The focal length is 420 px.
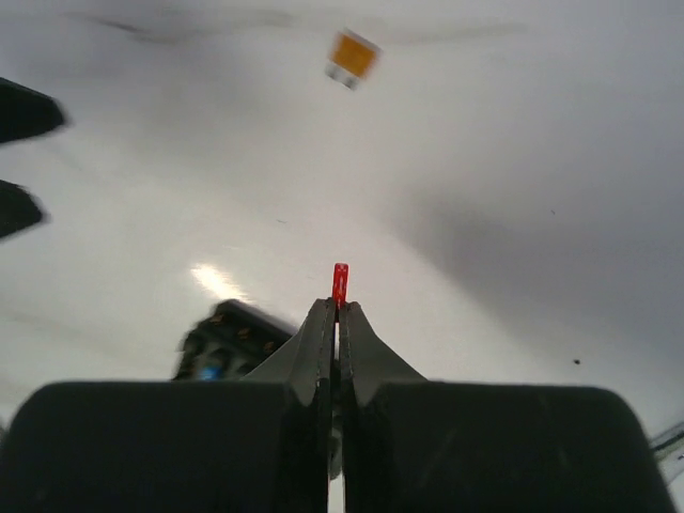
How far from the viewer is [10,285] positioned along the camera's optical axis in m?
0.273

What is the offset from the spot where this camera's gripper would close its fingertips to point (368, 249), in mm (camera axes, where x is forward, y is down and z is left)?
(48, -23, -16)

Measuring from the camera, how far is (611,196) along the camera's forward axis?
0.541ft

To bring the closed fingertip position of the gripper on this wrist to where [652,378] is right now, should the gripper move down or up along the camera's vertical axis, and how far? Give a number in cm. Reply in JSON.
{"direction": "down", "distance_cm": 3.0}

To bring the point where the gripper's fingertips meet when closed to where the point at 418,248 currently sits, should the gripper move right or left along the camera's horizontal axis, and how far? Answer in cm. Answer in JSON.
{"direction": "right", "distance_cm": 3.9}

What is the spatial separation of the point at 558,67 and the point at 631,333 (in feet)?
0.363

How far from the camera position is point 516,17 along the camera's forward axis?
0.168 metres

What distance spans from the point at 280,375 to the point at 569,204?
144mm

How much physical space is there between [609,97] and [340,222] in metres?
0.121

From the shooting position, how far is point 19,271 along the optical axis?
26.9 cm

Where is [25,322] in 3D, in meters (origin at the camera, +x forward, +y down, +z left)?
(0.273, 0.041, 0.210)

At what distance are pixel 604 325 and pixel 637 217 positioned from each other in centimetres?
4.5

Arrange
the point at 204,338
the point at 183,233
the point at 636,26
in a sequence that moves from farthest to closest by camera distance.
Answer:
the point at 183,233
the point at 204,338
the point at 636,26

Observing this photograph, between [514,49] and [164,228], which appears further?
[164,228]

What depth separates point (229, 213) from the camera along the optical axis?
21.7cm

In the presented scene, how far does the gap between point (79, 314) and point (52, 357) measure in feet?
0.131

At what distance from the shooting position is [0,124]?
0.559 feet

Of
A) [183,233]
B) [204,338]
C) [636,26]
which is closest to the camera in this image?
[636,26]

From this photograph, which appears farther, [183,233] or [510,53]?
[183,233]

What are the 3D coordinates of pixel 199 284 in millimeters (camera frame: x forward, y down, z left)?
(228, 14, 79)

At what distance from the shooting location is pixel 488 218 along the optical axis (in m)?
0.180

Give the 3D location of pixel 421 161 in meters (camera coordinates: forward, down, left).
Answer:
(0.185, -0.043, -0.034)

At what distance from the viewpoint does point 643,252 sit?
16.4 centimetres

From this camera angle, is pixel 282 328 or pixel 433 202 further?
pixel 282 328

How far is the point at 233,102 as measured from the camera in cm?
21.0

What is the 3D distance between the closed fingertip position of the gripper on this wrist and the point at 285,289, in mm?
68

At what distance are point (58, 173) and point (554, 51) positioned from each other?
27.1cm
